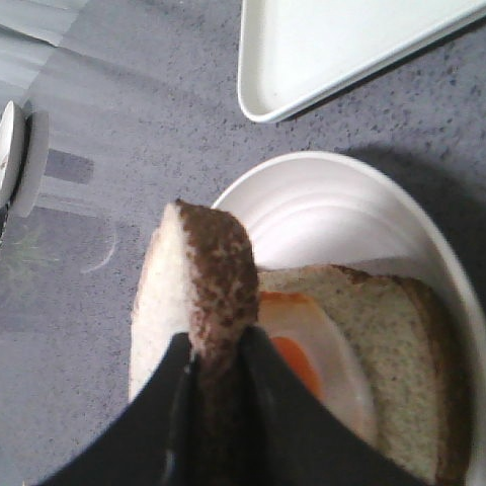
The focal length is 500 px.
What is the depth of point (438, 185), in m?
0.179
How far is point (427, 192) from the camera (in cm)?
18.3
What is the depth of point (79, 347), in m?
0.463
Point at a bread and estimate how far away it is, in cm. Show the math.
Position in the image: (393, 319)
Edges: (328, 265), (468, 456)
Span in pixels = √((468 - 328)² + (456 - 265)²) = 237 px
Real span ≈ 7.4 cm
Depth = focal length × real span / span in pixels = 500 × 7.4 / 237 = 15.6 cm
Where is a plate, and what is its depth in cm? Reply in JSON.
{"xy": [308, 207], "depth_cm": 21.8}
